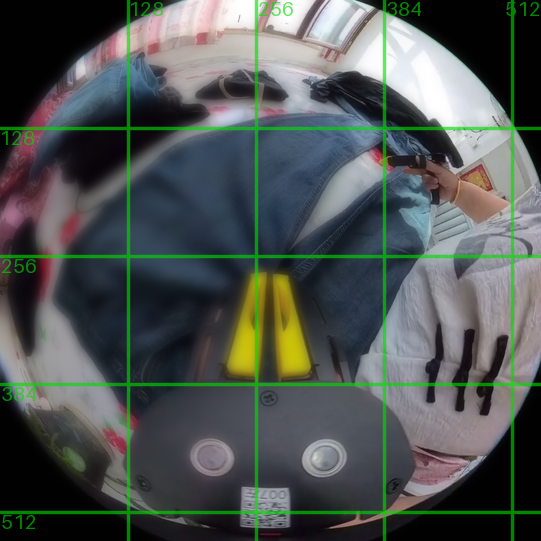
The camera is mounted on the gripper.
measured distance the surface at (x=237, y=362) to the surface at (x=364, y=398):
2.2 inches.
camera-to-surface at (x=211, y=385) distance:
1.9 inches.
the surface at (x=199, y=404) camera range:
1.6 inches.
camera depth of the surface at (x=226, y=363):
2.5 inches.
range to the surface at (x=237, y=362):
2.5 inches.
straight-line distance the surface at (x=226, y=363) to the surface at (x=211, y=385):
0.6 inches.
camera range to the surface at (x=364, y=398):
1.7 inches.
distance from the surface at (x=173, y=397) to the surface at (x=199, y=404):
0.4 inches.
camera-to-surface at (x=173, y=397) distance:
1.6 inches.
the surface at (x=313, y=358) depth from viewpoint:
2.6 inches.
